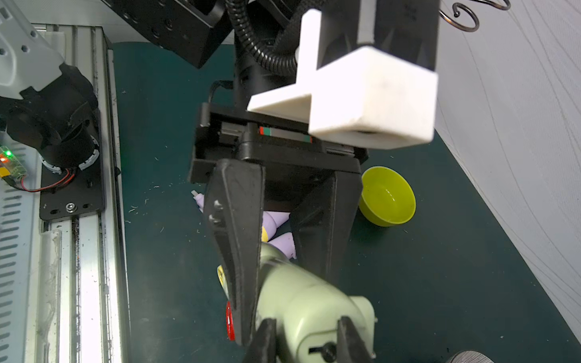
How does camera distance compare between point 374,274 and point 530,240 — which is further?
point 530,240

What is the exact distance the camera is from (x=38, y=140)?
13.34 inches

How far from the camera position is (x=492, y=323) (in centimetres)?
47.3

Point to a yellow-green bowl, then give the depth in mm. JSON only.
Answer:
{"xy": [387, 197], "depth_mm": 539}

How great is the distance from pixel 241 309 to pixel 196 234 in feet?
1.087

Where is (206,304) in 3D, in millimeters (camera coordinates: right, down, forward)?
(-116, 160, 378)

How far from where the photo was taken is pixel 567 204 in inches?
19.41

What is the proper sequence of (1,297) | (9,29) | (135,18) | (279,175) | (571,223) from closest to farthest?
(279,175) → (135,18) → (9,29) → (1,297) → (571,223)

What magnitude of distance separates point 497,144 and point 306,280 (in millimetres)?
681

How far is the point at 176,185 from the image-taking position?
456 mm

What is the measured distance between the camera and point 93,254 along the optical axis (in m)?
0.375

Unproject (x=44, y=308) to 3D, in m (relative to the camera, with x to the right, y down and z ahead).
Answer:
(-0.293, 0.142, 0.335)

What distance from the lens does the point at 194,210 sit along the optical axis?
44.1cm

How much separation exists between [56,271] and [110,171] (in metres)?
0.148

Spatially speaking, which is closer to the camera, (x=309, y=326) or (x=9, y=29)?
(x=309, y=326)

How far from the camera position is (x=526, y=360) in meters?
0.453

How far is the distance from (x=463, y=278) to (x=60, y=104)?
675mm

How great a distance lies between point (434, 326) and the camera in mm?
441
